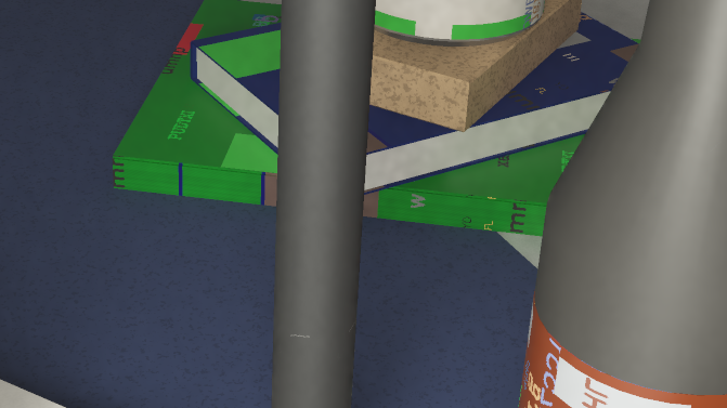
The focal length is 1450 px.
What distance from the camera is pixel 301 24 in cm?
31.8

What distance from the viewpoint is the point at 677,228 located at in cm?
28.4

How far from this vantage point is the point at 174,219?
563 millimetres

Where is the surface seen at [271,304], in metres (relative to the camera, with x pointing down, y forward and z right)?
(0.036, 0.516, -0.033)

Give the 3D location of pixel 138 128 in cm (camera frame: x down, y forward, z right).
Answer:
(-3.1, 59.5, -9.3)

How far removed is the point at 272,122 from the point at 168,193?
50 mm

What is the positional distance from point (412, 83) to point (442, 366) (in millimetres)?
128

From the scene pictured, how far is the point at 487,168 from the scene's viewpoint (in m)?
0.581

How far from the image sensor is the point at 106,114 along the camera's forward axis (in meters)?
0.636

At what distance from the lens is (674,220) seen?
0.932ft

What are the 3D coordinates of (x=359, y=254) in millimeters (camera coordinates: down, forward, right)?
(13, 356, -1)

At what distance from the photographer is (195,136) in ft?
1.939

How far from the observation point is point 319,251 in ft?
1.136

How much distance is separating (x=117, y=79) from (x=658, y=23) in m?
0.420

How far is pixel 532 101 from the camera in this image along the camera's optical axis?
1.945 feet

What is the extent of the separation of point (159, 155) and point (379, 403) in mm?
160
